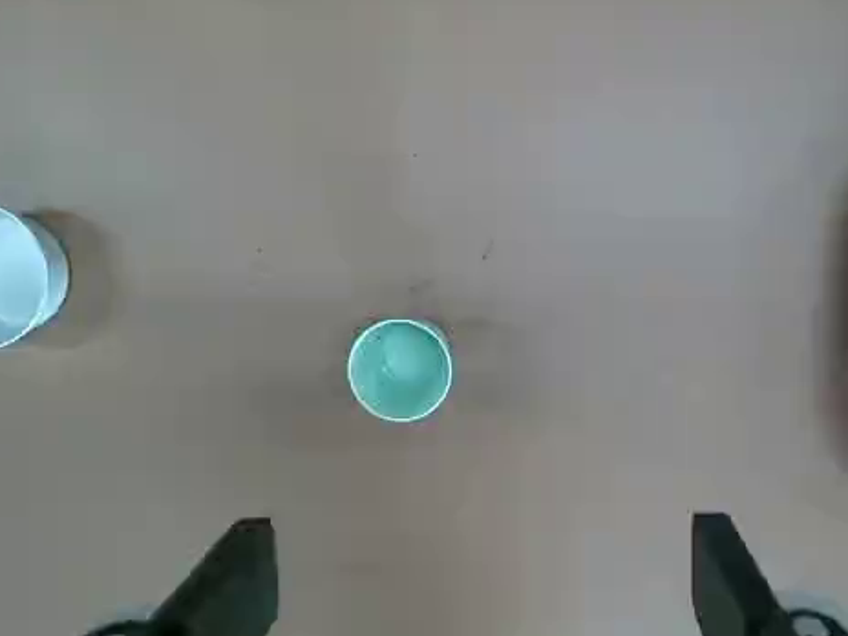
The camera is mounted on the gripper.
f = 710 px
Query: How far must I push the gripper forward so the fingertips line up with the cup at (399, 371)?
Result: Around 16.6 in to go.
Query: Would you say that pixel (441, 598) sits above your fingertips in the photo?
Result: No.
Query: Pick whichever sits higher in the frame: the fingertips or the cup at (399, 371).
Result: The cup at (399, 371) is higher in the frame.
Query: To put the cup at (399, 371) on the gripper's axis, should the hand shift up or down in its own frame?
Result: Move the gripper down.
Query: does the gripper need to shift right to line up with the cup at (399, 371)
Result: No.
